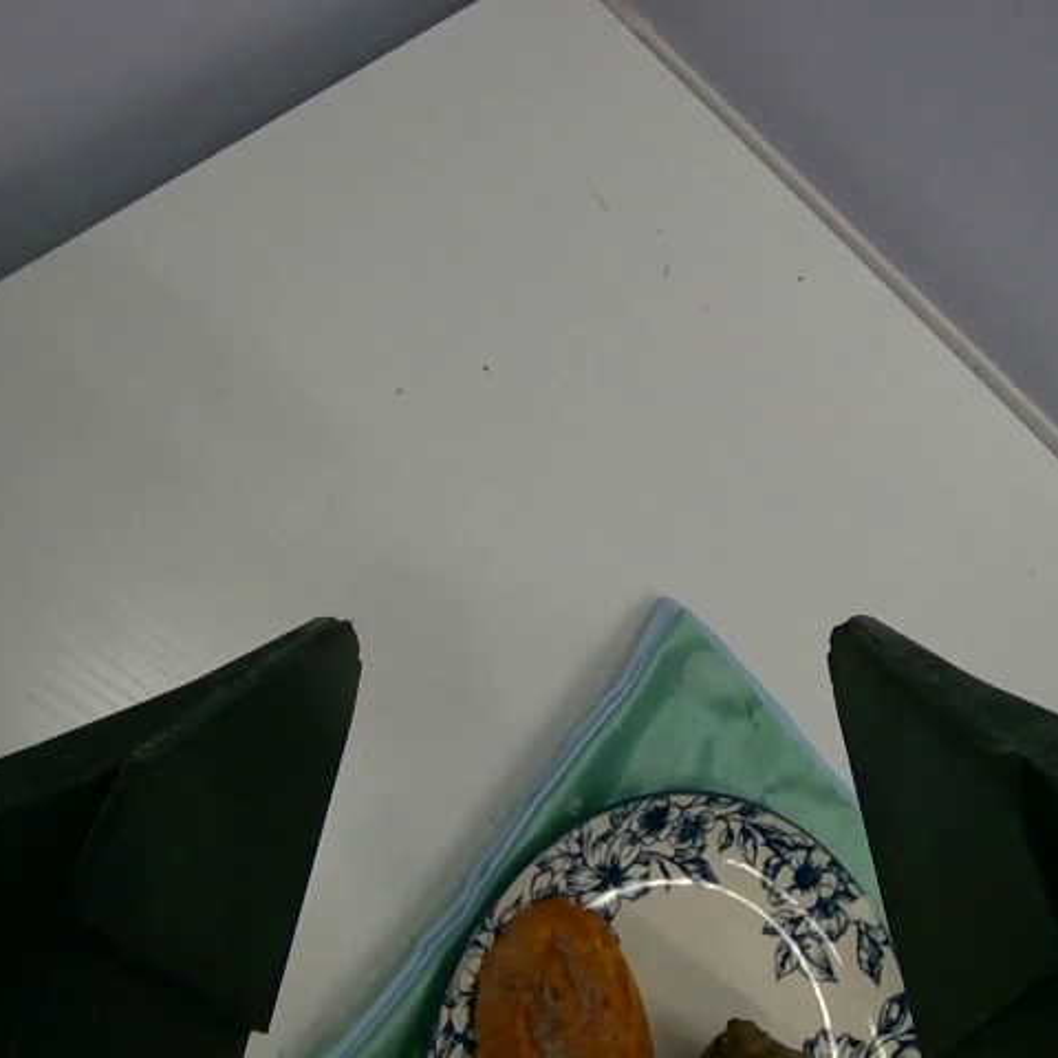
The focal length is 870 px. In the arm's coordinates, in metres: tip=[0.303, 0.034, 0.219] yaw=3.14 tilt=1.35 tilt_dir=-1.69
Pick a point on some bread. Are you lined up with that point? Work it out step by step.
Bread: pixel (560, 997)
Where the gripper would land if lowered vertically: (356, 797)
Offset right in the picture ≈ 0.067 m
Offset up in the picture ≈ -0.065 m
Picture right, in the arm's axes = (cos(yaw), sin(yaw)) = (cos(3.14), sin(3.14)) = (-1.000, 0.002)
Picture up, in the arm's axes = (-sin(yaw), cos(yaw)) = (-0.002, -1.000)
Move = offset right * picture right + offset up * picture up = 0.067 * (-1.000, 0.002) + (-0.065) * (-0.002, -1.000) = (-0.067, 0.065) m
Target = tip + move = (0.303, 0.034) + (-0.067, 0.065) = (0.236, 0.099) m
Distance to move = sqrt((-0.067)^2 + 0.065^2) = 0.093 m
Lined up (within 0.02 m)? 0.093 >= 0.02, so no
